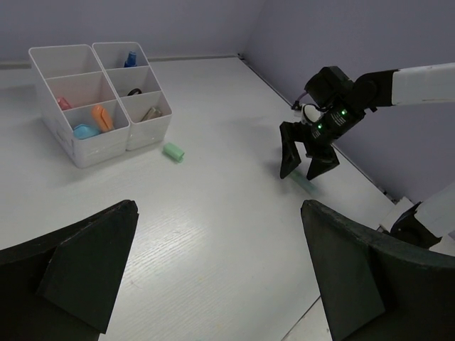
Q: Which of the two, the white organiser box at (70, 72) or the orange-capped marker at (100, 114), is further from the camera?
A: The white organiser box.
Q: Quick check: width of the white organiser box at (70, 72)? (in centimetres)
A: roughly 20.8 cm
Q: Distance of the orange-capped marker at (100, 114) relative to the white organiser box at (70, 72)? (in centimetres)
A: 13.6 cm or so.
